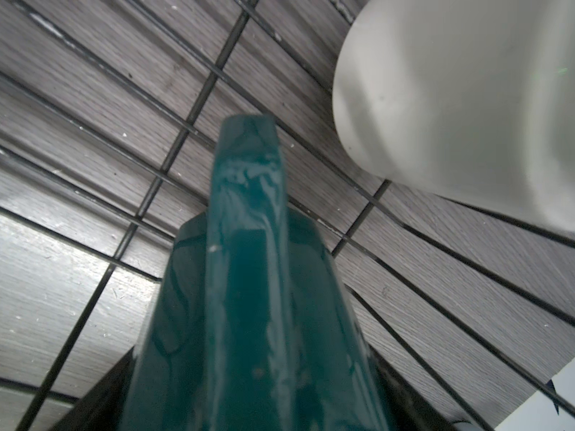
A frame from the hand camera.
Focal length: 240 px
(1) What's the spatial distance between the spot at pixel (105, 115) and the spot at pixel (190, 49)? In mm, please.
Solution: 53 millimetres
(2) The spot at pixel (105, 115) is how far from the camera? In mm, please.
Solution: 110 millimetres
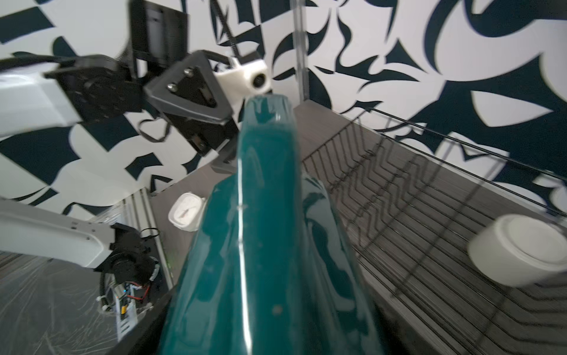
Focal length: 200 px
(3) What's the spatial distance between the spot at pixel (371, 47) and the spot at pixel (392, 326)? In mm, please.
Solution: 679 millimetres
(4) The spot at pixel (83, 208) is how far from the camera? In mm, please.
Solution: 627 millimetres
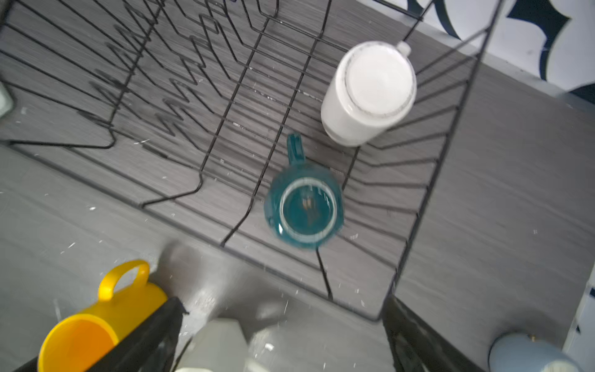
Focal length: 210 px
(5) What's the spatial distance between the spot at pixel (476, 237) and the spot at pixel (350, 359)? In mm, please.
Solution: 246 millimetres
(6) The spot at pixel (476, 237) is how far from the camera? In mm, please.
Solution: 305 millimetres
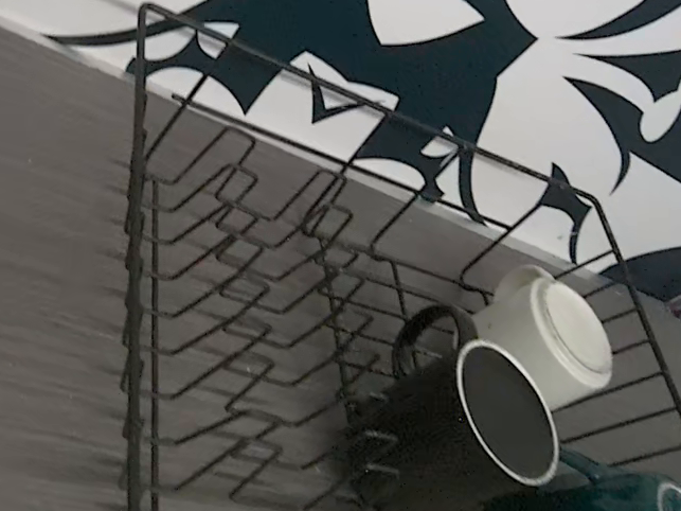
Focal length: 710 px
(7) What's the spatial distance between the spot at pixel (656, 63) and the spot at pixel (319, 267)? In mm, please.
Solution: 351 millimetres
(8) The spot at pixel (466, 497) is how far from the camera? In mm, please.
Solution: 445 millimetres
